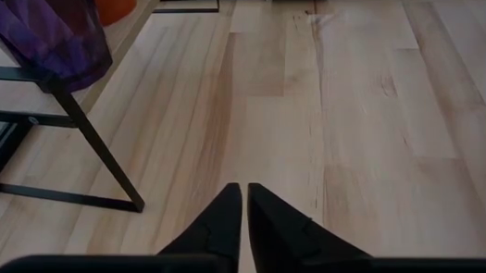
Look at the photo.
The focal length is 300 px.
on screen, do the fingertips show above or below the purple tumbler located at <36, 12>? below
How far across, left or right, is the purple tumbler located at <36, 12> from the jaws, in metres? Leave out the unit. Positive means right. -0.120
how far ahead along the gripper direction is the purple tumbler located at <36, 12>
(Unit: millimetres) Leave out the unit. 96
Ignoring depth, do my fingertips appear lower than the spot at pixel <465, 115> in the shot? yes
